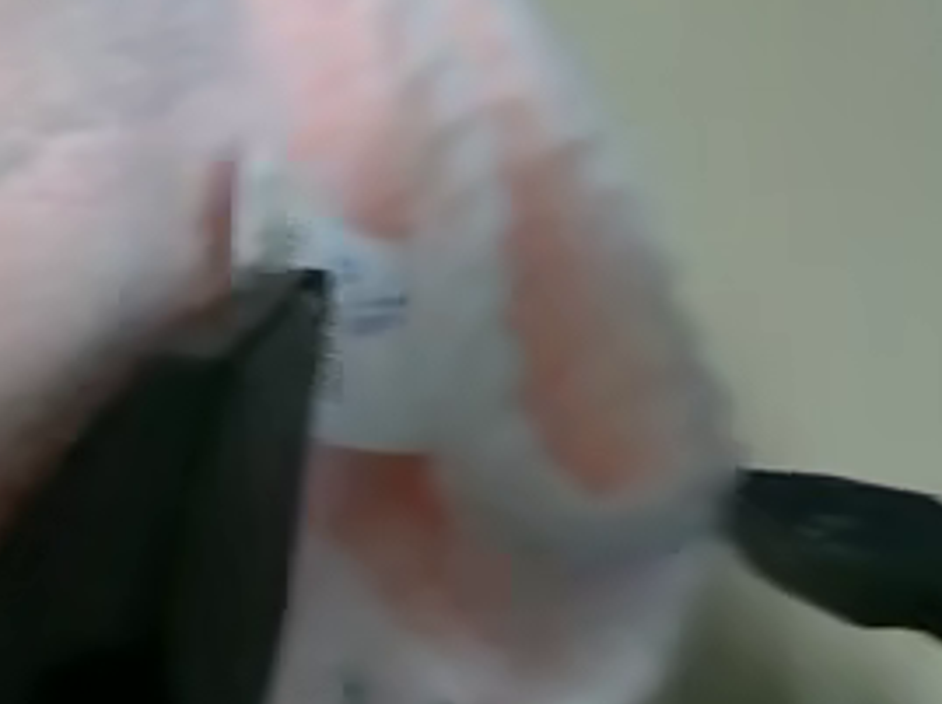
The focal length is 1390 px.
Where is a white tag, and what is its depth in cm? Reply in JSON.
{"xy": [281, 232], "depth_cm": 13.2}
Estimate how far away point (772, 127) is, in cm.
35.1
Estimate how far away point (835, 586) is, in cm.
19.3
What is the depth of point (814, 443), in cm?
33.3
